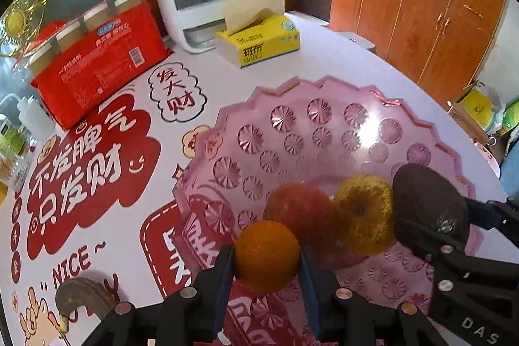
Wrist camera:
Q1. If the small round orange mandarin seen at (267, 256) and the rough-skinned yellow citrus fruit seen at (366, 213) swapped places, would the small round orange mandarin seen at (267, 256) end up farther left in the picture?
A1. no

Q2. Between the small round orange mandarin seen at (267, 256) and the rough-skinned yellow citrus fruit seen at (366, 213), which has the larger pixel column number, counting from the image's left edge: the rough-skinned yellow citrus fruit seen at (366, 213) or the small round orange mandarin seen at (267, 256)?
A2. the rough-skinned yellow citrus fruit

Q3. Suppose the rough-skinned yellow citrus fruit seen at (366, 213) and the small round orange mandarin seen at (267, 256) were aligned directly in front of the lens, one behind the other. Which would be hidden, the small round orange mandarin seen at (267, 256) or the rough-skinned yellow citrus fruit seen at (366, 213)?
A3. the rough-skinned yellow citrus fruit

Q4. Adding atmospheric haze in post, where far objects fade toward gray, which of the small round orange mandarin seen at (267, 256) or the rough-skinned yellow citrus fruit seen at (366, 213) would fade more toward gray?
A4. the rough-skinned yellow citrus fruit

